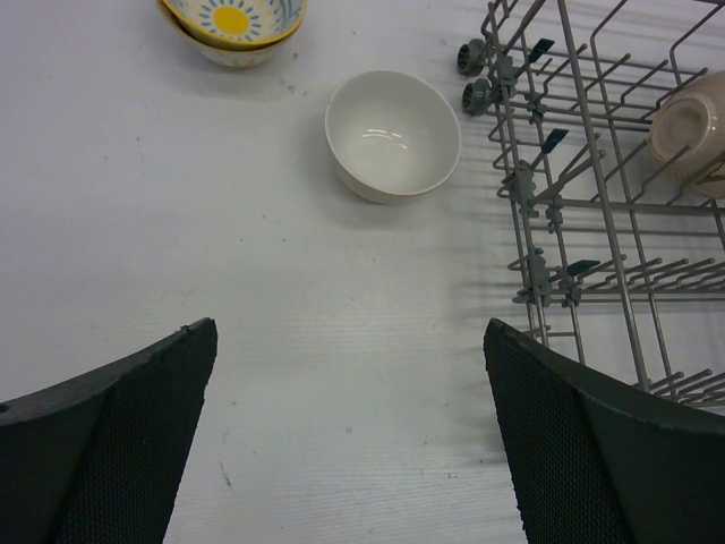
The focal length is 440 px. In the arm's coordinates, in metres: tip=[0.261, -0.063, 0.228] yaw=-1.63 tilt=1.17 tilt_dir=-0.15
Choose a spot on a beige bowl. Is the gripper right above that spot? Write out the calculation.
Beige bowl: pixel (691, 119)
Spot straight below the gripper: (296, 388)
Error right in the image ≈ 0.328 m
Error up in the image ≈ 0.231 m
Image right, in the arm's axes = (cos(yaw), sin(yaw)) = (cos(-1.63), sin(-1.63)) = (-0.059, -0.998)
Image up, in the arm's axes = (-sin(yaw), cos(yaw)) = (0.998, -0.059)
Move = error right * image right + error up * image up = 0.328 * (-0.059, -0.998) + 0.231 * (0.998, -0.059) = (0.211, -0.341) m
New position = tip + move = (0.261, -0.063) + (0.211, -0.341) = (0.472, -0.404) m
Length of the move = sqrt(0.211^2 + (-0.341)^2) = 0.401 m
Lined up (within 0.02 m)? 0.401 >= 0.02, so no
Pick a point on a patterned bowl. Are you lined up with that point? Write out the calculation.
Patterned bowl: pixel (235, 59)
Spot straight below the gripper: (296, 388)
Error right in the image ≈ -0.069 m
Error up in the image ≈ 0.261 m
Image right, in the arm's axes = (cos(yaw), sin(yaw)) = (cos(-1.63), sin(-1.63)) = (-0.059, -0.998)
Image up, in the arm's axes = (-sin(yaw), cos(yaw)) = (0.998, -0.059)
Move = error right * image right + error up * image up = -0.069 * (-0.059, -0.998) + 0.261 * (0.998, -0.059) = (0.265, 0.053) m
New position = tip + move = (0.261, -0.063) + (0.265, 0.053) = (0.526, -0.010) m
Length of the move = sqrt(0.265^2 + 0.053^2) = 0.270 m
Lined up (within 0.02 m)? 0.270 >= 0.02, so no
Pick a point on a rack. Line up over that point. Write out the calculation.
Rack: pixel (525, 67)
Spot straight below the gripper: (296, 388)
Error right in the image ≈ 0.168 m
Error up in the image ≈ 0.257 m
Image right, in the arm's axes = (cos(yaw), sin(yaw)) = (cos(-1.63), sin(-1.63)) = (-0.059, -0.998)
Image up, in the arm's axes = (-sin(yaw), cos(yaw)) = (0.998, -0.059)
Move = error right * image right + error up * image up = 0.168 * (-0.059, -0.998) + 0.257 * (0.998, -0.059) = (0.247, -0.183) m
New position = tip + move = (0.261, -0.063) + (0.247, -0.183) = (0.508, -0.246) m
Length of the move = sqrt(0.247^2 + (-0.183)^2) = 0.307 m
Lined up before the move (within 0.02 m)? 0.307 >= 0.02, so no
